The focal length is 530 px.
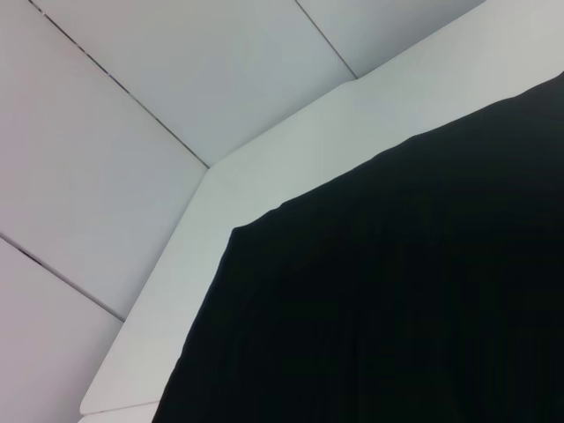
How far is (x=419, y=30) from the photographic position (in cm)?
92.9

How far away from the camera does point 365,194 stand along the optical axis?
2.163 ft

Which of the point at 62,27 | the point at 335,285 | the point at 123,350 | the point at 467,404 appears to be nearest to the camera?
the point at 467,404

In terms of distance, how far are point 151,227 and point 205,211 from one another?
4.82 inches

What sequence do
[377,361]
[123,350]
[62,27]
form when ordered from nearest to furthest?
[377,361], [123,350], [62,27]

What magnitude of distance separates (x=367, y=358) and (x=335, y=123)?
50.1 centimetres

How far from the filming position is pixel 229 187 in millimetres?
1047

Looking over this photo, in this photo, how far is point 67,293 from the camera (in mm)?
920

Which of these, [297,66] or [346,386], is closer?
[346,386]

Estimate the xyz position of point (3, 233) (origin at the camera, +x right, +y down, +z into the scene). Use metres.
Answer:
(-0.465, 0.033, 0.882)

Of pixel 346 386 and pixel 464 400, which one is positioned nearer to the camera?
pixel 464 400

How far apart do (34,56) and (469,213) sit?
90.1 cm

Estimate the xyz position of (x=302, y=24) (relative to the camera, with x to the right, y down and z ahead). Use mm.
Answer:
(27, -343, 973)

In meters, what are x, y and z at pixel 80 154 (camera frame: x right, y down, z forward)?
(-0.397, -0.112, 1.030)

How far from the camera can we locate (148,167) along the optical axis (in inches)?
44.32

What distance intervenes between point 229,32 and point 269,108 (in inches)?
6.68

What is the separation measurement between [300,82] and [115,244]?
0.472m

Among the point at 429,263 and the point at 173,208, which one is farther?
the point at 173,208

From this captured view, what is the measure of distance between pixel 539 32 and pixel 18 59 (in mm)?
892

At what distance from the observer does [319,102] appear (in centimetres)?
101.6

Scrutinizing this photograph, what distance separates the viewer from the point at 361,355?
477 millimetres

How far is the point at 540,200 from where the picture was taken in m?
0.453

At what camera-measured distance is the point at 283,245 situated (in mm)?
722
